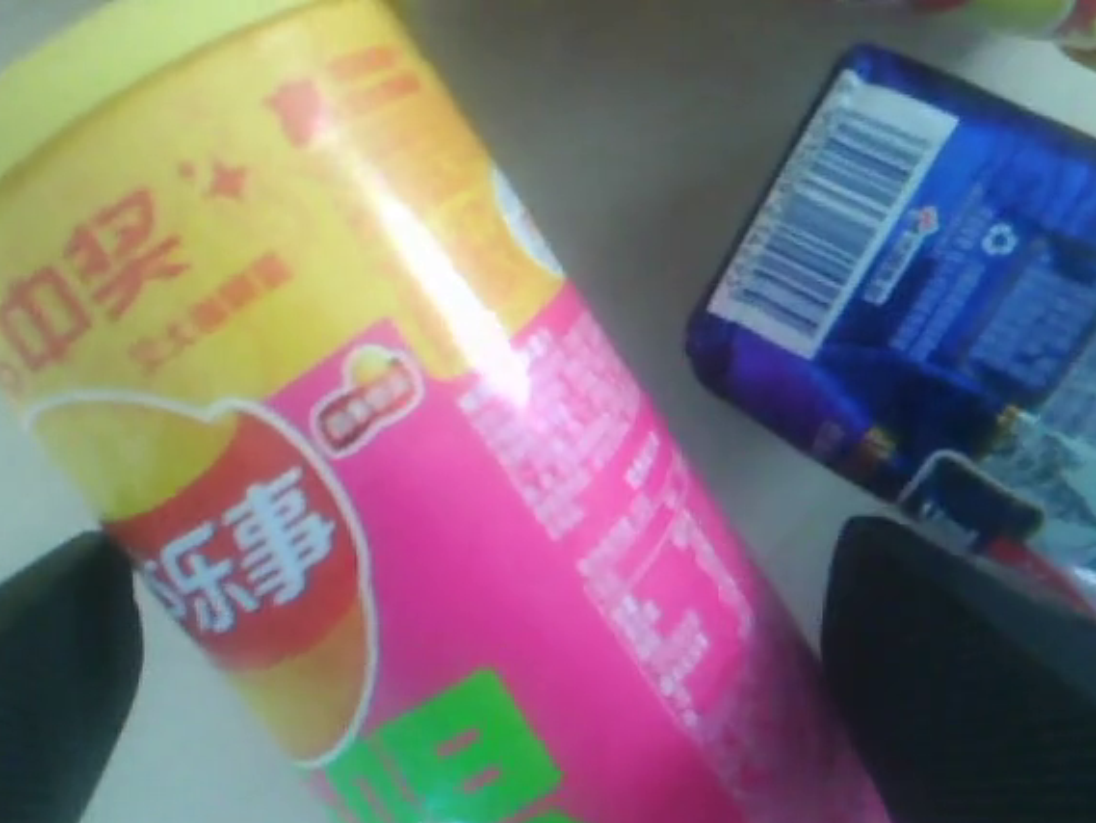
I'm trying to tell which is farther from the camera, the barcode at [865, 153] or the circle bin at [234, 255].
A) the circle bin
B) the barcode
B
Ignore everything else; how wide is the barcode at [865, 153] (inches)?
0.5 inches
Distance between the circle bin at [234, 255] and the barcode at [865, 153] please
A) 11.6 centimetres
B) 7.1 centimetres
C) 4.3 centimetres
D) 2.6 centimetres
B
